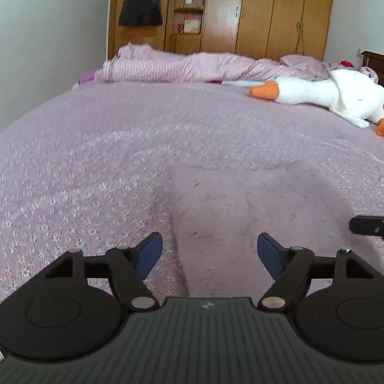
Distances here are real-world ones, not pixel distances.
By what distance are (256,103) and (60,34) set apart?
241.9cm

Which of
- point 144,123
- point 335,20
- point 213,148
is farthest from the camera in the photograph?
point 335,20

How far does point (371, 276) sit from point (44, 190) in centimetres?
39.0

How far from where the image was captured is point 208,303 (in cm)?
6.2

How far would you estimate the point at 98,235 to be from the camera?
0.249 metres

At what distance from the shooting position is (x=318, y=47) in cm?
215.4

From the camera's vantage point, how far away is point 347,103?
0.784 m

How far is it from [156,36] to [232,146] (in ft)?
10.539

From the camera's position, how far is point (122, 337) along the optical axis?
0.048 metres

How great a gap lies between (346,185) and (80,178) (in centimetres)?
48.9

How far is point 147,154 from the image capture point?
0.401m

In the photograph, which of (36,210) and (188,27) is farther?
(188,27)

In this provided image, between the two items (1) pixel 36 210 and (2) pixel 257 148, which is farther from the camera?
(2) pixel 257 148

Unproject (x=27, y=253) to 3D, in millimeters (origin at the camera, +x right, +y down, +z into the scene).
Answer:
(-202, 75, 210)

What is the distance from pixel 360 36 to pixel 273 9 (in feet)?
3.691

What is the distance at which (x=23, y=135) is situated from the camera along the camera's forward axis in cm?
45.5

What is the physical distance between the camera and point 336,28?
1.787 meters

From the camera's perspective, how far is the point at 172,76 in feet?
2.980

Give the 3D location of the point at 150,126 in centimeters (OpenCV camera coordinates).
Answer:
(-9.8, -15.0, 49.8)

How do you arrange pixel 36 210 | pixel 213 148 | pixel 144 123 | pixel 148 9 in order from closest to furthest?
1. pixel 36 210
2. pixel 213 148
3. pixel 144 123
4. pixel 148 9

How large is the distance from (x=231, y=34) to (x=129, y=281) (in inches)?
115.34

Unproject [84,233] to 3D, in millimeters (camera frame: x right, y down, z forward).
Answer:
(-132, 50, 248)

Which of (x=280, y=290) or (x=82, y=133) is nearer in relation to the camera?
(x=280, y=290)
